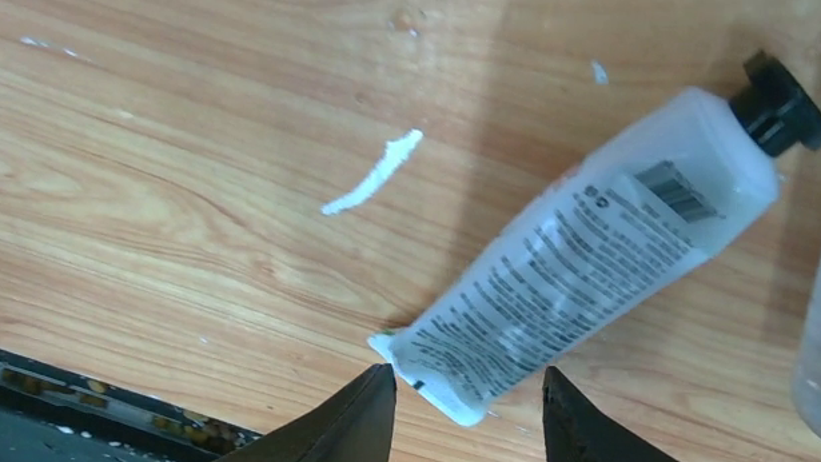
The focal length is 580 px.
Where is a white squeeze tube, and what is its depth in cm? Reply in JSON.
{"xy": [646, 210], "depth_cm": 10.5}
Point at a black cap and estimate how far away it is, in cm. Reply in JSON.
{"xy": [780, 116], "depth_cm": 9.6}
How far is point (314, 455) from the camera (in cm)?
8.7
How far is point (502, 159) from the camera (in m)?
0.123
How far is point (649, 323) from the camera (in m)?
0.140
